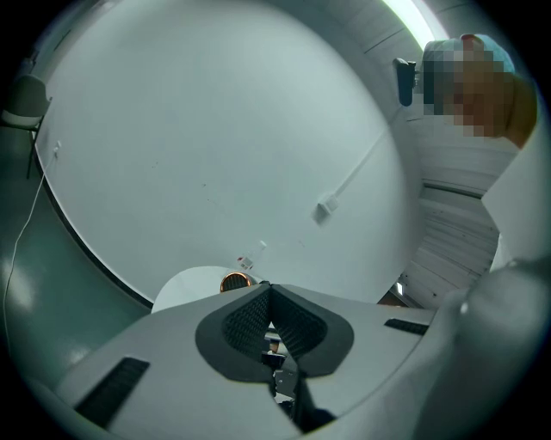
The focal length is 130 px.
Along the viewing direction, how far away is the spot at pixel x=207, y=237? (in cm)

58.7cm from the camera.

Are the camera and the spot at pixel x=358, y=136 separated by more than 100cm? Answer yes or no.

no

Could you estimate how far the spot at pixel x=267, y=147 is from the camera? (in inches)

The spot at pixel x=267, y=147 sits about 21.5in away.

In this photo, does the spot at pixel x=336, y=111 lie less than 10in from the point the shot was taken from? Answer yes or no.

no

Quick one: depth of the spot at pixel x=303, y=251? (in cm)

The camera is 75.7cm from the spot at pixel x=303, y=251.

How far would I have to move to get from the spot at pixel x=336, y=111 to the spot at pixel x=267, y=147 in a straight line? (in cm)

Just about 47.5cm.

